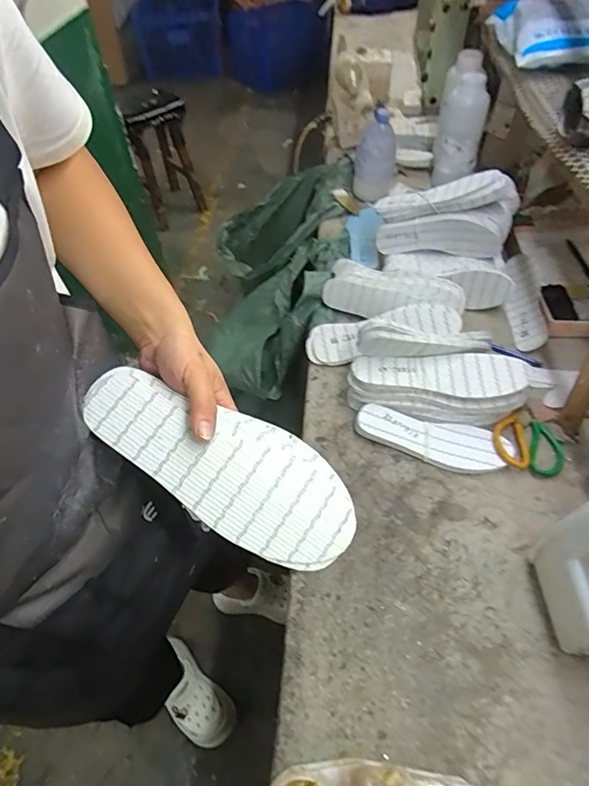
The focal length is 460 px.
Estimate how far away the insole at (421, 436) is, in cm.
70.5
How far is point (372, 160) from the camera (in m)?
1.049
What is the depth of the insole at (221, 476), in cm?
38.0
